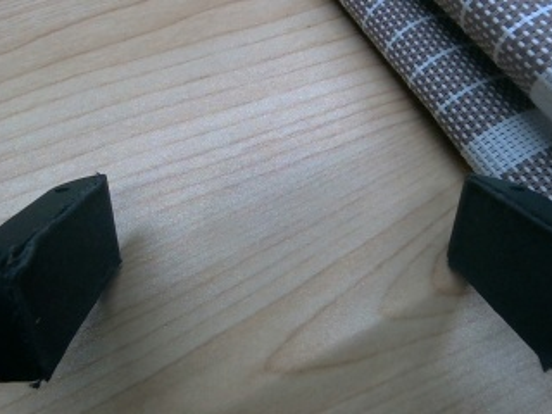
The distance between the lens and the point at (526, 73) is 8.8 centimeters.
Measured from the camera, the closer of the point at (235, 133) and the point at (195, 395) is the point at (195, 395).
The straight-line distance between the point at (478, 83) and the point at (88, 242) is 10.4 centimeters.
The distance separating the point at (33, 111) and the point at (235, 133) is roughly 6.3 centimeters.
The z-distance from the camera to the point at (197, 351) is 8.8 centimeters.
